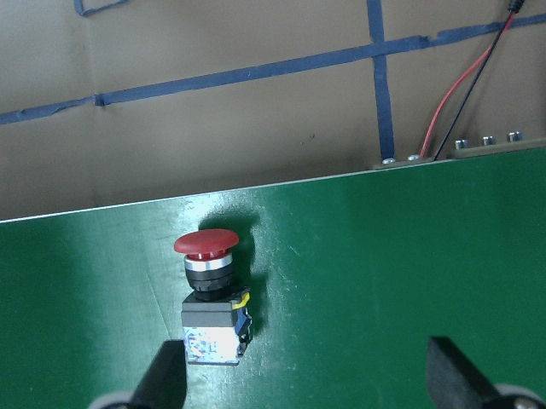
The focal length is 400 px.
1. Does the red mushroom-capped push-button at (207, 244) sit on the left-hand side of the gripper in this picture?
Yep.
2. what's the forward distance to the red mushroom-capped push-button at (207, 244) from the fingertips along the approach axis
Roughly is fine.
Roughly 9 centimetres.
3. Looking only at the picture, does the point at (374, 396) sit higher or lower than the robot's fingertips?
Lower.
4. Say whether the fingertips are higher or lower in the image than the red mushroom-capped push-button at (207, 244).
Lower.
